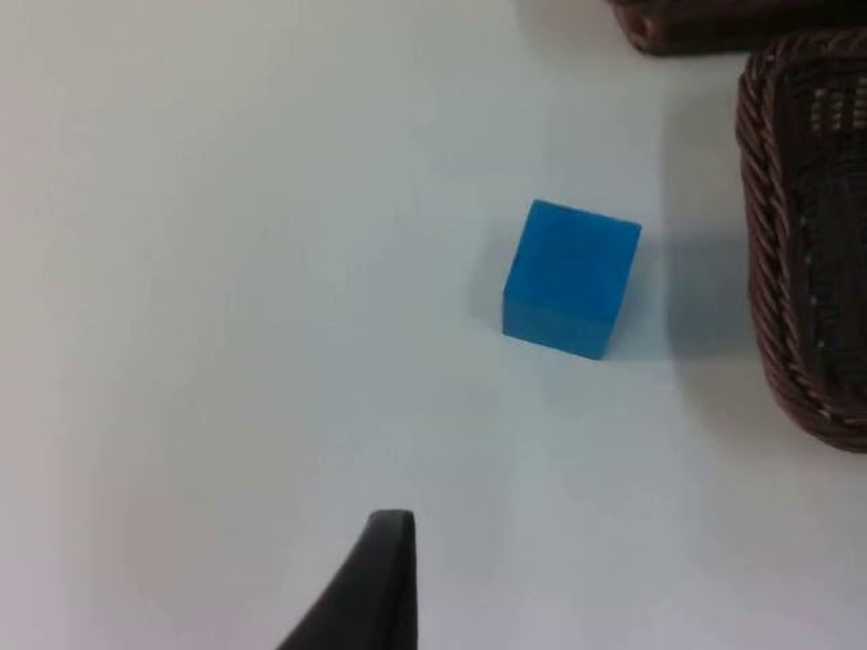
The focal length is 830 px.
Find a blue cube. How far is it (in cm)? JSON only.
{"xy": [564, 290], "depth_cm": 35.0}
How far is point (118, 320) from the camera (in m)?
0.409
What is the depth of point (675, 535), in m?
0.357
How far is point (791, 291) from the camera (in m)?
0.329
